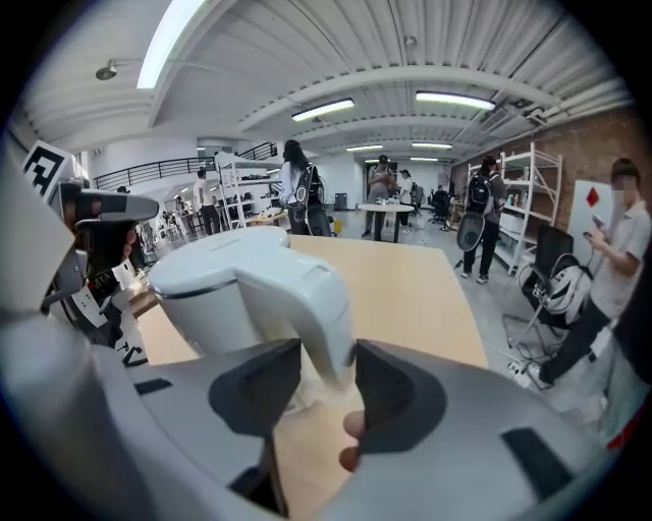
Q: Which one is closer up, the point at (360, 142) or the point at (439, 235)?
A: the point at (439, 235)
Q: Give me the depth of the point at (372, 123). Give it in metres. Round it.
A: 2.9 meters
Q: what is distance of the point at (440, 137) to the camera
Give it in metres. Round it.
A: 3.4 meters
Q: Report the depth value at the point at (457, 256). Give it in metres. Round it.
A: 2.2 meters
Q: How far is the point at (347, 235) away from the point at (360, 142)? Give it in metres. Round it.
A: 3.7 meters
